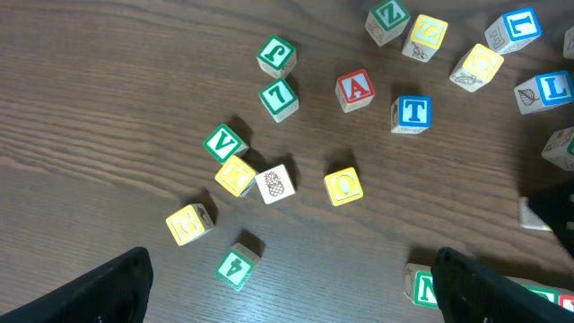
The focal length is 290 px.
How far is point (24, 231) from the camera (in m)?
0.33
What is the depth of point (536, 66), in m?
0.30
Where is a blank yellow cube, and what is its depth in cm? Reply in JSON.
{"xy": [190, 223], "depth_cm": 28.0}
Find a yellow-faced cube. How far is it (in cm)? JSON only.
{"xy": [342, 180], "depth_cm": 27.5}
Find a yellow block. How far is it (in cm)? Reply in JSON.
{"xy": [482, 62], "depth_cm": 27.8}
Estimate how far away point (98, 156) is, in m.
0.33
